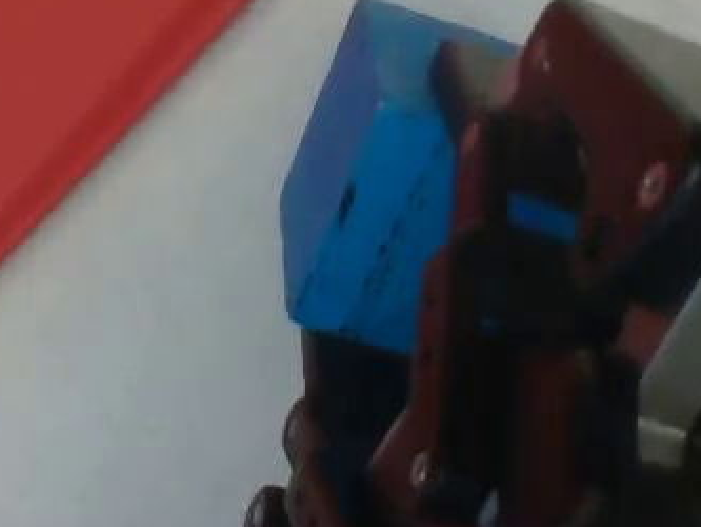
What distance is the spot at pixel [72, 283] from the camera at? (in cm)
~39.2 centimeters
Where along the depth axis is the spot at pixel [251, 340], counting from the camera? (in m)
~0.401 meters
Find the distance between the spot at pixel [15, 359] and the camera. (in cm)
~40.5 centimeters
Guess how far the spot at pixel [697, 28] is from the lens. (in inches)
~14.1 inches
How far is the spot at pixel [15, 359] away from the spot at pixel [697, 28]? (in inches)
~8.8 inches
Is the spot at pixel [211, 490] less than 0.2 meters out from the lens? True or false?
False
